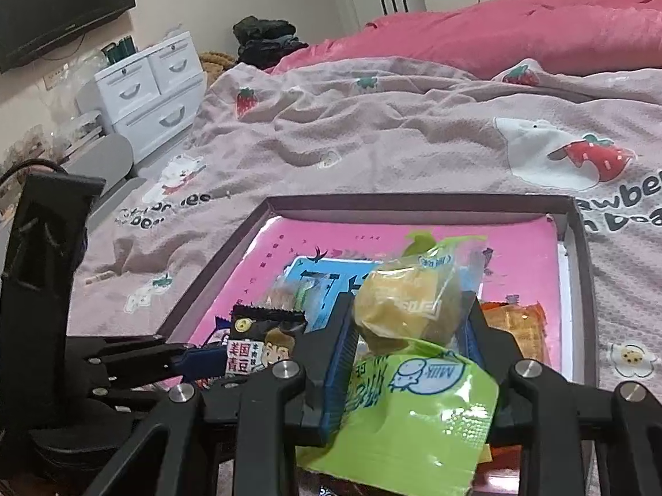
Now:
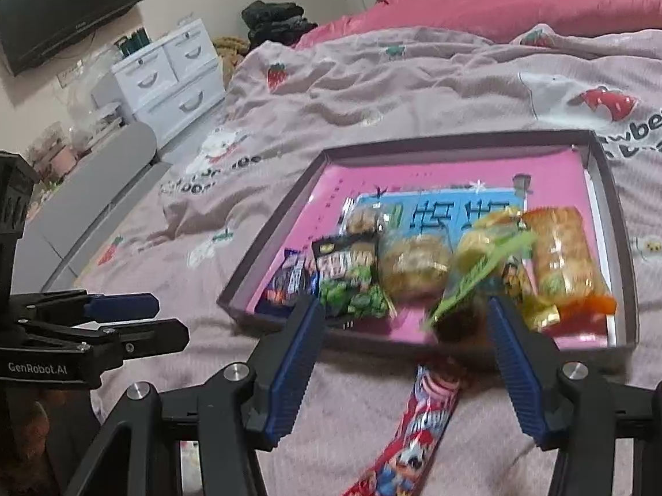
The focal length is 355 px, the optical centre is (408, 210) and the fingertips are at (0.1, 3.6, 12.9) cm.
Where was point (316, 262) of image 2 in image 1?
[228, 343]
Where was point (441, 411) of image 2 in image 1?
out of view
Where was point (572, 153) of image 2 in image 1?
[546, 223]
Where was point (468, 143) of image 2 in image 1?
[423, 204]
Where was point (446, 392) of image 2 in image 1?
out of view
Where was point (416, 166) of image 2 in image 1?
[363, 227]
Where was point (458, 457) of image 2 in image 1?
out of view
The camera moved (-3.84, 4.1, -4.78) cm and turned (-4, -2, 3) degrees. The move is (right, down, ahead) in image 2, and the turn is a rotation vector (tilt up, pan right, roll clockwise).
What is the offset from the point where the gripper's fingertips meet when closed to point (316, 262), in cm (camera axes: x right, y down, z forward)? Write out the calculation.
In image 1: (228, 343)
Lens distortion: too large to triangulate
Estimated depth ≈ 25.1 cm
Right of the camera ≈ -6.7 cm
Down from the camera ≈ 3.8 cm
From the fingertips = (right, down, depth) - fingertips = (-6.7, 3.8, 25.1) - (0.1, 3.6, 12.9) = (-6.8, 0.2, 12.2) cm
Between the fingers? no
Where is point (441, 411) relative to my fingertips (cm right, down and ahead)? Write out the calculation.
In image 1: out of view, so can't triangulate
Estimated depth ≈ 17.1 cm
Right of the camera ≈ 1.8 cm
Down from the camera ≈ 11.0 cm
From the fingertips = (right, down, depth) - fingertips = (1.8, 11.0, 17.1) - (0.1, 3.6, 12.9) = (1.7, 7.4, 4.2) cm
Between the fingers? no
